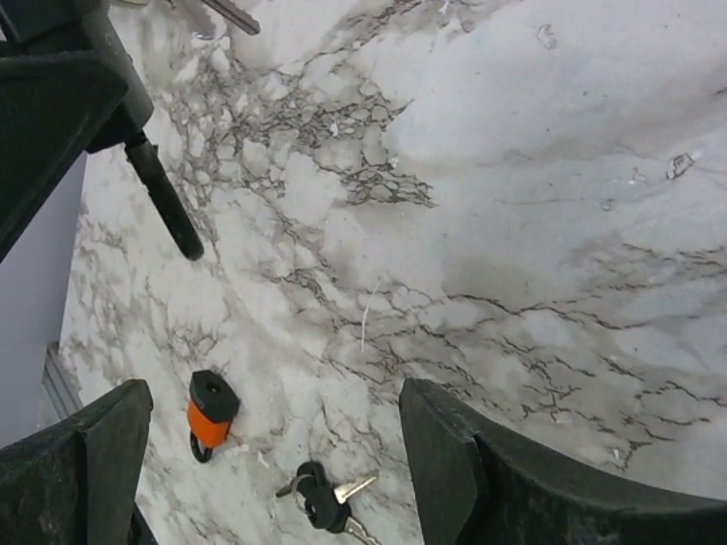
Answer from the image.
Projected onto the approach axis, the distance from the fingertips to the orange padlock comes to 11.6 cm.
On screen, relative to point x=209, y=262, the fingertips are lower.
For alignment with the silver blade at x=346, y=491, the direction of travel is right.
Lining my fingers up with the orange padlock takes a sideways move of 5.2 cm left.
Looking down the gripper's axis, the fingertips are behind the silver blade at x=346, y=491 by 3.4 cm.
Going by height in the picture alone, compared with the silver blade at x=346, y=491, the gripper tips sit higher.
